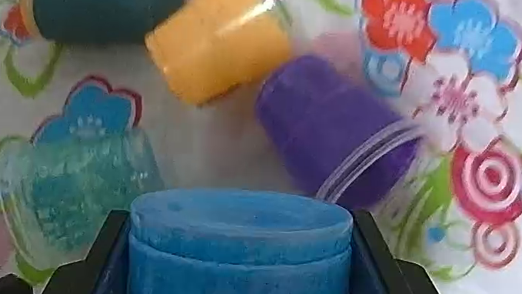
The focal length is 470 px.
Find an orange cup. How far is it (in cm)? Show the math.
Pixel: (227, 38)
Opposite edges: (164, 77), (276, 3)
Apparent size = sqrt((276 - 164)^2 + (77 - 3)^2) = 134 px
Real size ≈ 7.5 cm
Depth = focal length * real size / apparent size = 470 * 7.5 / 134 = 26.3 cm
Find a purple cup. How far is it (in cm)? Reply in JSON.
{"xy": [317, 115], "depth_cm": 22.3}
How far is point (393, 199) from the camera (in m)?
0.257
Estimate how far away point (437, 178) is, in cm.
25.6
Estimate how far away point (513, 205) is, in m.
0.239
